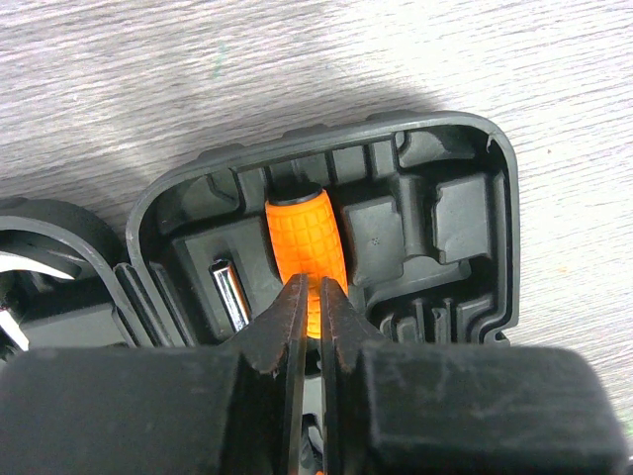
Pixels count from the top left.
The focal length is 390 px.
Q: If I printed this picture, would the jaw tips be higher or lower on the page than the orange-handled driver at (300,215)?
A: lower
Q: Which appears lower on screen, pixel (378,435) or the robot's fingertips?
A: pixel (378,435)
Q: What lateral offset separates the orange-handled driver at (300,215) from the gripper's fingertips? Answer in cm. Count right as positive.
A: -0.4
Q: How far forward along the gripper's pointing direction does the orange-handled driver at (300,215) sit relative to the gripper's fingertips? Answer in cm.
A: 1.5
